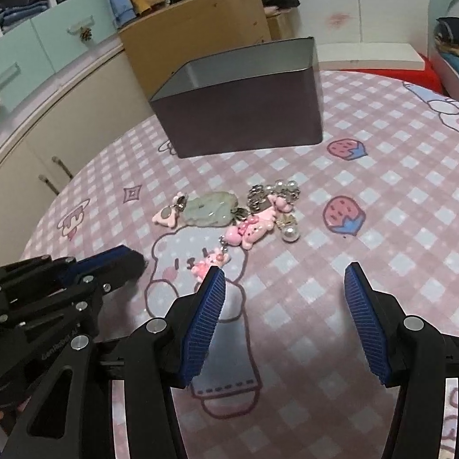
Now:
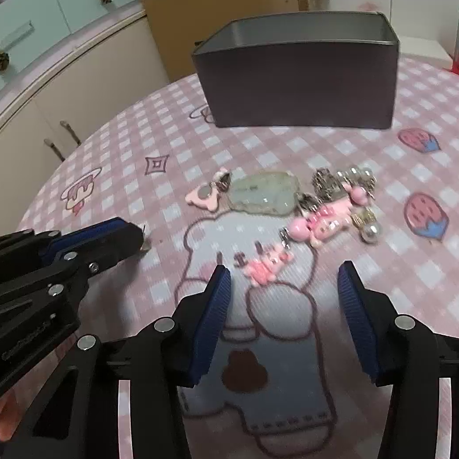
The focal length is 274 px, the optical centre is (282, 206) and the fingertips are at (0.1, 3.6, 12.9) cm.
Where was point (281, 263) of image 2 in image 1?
[218, 262]
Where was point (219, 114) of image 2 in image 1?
[179, 147]
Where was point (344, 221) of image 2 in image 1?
[267, 226]
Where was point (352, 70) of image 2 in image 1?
[275, 99]
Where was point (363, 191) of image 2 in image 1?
[283, 200]
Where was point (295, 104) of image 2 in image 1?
[236, 133]
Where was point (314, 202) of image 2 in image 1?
[247, 213]
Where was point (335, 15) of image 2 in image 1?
[274, 45]
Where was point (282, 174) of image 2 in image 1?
[224, 193]
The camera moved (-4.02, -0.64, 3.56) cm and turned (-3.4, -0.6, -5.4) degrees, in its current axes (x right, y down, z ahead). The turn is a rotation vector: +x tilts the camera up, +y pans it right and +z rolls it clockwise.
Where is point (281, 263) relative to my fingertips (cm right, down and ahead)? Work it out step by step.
Same point in image 1: (218, 262)
Lens distortion: small
Corrected for the turn = (218, 262) rotated by (3.4, 0.6, 5.4) degrees = (217, 239)
Disparity in x = 217 - 281 = -64 px
Pixels from centre = 217 - 282 = -65 px
Depth = (focal length * move right - pixels from centre * move ahead) / disparity = (274 * (-4.02) - (-65) * 3.56) / (-64) = (-1101.48 - (-231.4)) / (-64) = -870.08 / (-64) = 13.6 cm
Right of the camera = (x - centre x) * depth / focal length = (281 - 282) * 13.6 / 274 = 0.0 cm
Down from the camera = (y - centre y) * depth / focal length = (263 - 206) * 13.6 / 274 = 2.8 cm
From the fingertips = (right, down, depth) - fingertips = (0.0, 2.8, 13.6) - (0.1, 3.6, 12.9) = (-0.1, -0.8, 0.7) cm
Between the fingers? maybe
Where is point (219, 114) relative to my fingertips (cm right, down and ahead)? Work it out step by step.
Same point in image 1: (179, 147)
Lens distortion: too large to triangulate
Depth by eye ~ 20.8 cm
Right of the camera ~ -5.1 cm
Down from the camera ~ -7.4 cm
From the fingertips = (right, down, depth) - fingertips = (-5.1, -7.4, 20.8) - (0.1, 3.6, 12.9) = (-5.2, -11.0, 7.9) cm
Between the fingers? no
